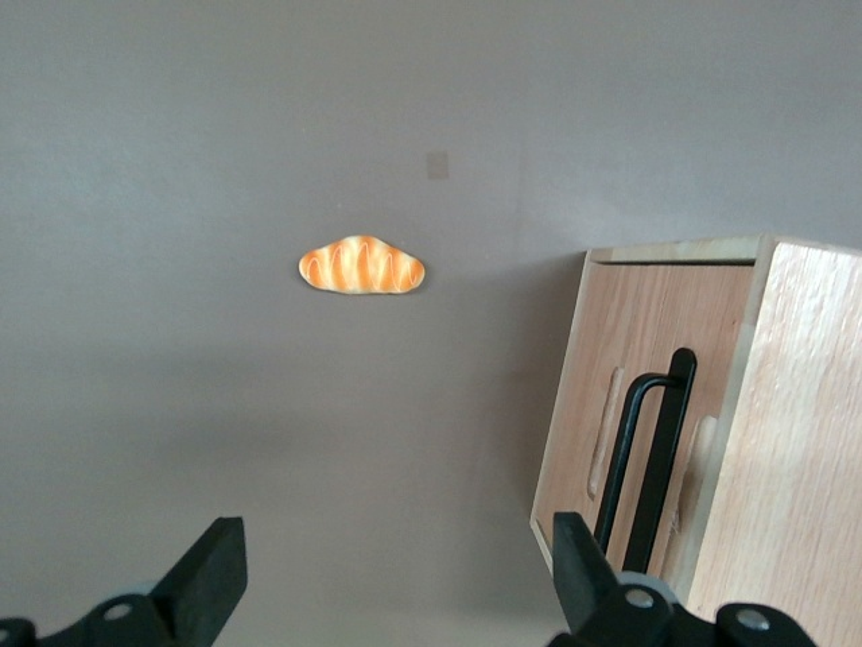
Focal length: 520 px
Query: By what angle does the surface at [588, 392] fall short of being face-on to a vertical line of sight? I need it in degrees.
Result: 90°
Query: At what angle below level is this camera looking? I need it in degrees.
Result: 84°
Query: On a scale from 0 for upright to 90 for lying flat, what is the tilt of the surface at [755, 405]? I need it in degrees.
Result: 89°
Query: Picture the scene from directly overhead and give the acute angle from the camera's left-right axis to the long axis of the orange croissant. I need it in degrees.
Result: 0°
